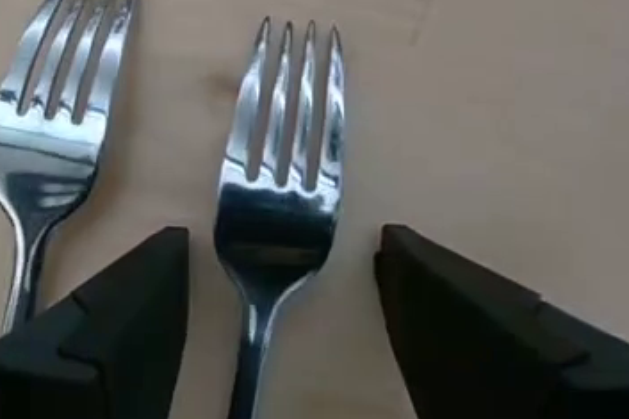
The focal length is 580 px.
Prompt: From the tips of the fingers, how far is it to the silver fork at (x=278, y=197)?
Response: 1.5 cm

